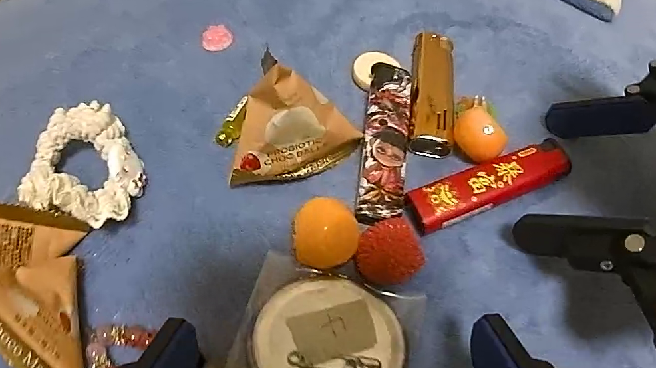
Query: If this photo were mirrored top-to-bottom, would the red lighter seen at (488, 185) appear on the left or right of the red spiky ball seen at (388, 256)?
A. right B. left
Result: A
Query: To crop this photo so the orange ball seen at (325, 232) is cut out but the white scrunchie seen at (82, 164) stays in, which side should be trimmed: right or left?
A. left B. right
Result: B
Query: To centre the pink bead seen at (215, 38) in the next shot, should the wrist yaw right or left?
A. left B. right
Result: A
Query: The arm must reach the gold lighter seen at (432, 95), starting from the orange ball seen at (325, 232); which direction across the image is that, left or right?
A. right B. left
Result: A
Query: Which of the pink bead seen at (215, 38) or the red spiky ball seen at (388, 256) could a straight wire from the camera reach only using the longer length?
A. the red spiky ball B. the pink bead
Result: B
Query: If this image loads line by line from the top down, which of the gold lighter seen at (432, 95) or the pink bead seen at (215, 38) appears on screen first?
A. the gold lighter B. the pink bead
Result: B
